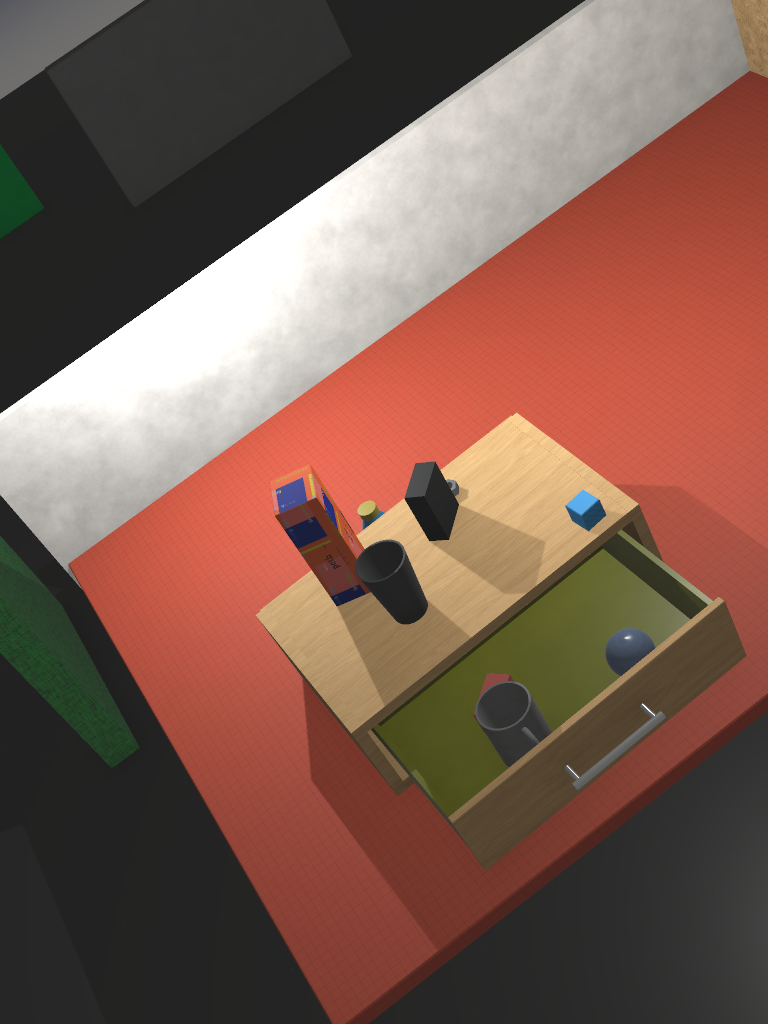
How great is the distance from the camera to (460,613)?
1975 mm

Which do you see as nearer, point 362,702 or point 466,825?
point 466,825

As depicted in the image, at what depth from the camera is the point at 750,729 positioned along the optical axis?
2.575m

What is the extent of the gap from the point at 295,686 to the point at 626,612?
52.6 centimetres

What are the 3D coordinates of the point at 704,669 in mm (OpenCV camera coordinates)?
(412, 202, 1882)

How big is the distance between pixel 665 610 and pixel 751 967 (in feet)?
2.186

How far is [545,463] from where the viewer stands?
82.76 inches

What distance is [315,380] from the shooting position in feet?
8.924

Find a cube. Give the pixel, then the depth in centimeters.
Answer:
[585, 510], 196.0 centimeters

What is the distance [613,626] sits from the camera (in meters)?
2.033

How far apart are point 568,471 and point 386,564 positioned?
0.298m

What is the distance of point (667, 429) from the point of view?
7.467 feet

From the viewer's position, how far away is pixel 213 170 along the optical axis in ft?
15.685

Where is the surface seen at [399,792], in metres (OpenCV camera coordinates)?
(0.021, 0.386, 2.013)

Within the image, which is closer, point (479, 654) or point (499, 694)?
point (499, 694)

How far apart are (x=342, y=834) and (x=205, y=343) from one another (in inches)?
37.97

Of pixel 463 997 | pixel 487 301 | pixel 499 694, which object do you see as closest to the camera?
pixel 499 694

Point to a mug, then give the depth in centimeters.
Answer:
[505, 712], 195.6 centimeters

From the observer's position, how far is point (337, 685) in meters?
1.978
